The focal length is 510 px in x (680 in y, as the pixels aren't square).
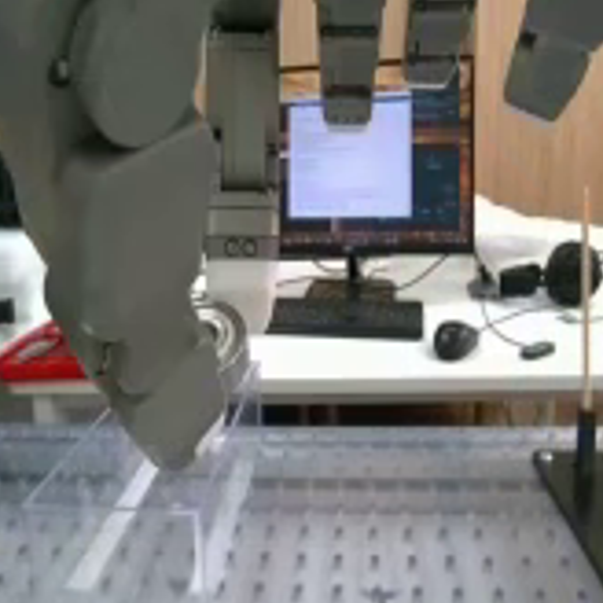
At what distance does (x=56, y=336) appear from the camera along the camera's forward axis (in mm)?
910

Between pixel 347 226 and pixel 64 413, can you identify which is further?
pixel 347 226

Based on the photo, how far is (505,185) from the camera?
243.2 centimetres

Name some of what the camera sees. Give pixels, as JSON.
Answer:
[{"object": "bearing", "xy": [229, 332]}]

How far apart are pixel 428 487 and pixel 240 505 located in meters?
0.15

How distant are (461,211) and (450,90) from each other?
0.20 metres

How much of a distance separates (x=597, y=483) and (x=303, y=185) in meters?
0.82

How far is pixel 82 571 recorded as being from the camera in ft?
1.03

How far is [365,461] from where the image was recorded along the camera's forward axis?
1.447ft

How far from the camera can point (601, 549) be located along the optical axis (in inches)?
12.75

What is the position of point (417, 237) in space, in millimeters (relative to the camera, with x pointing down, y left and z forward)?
(-104, -247, 1064)

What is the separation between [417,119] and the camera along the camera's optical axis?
3.453 feet

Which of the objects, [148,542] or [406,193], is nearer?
[148,542]

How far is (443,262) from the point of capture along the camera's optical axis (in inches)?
53.49

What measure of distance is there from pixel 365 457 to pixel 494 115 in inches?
89.83

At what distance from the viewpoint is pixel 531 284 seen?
105.8cm

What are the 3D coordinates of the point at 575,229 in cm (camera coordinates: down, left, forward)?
(-12.5, -63.5, 113.7)

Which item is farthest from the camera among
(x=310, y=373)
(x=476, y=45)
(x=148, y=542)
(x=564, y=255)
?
(x=476, y=45)
